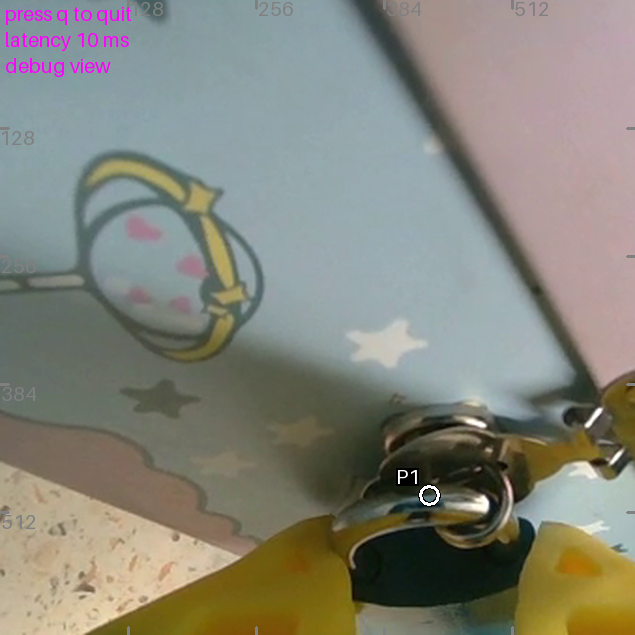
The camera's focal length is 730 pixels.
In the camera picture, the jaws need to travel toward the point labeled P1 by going up.
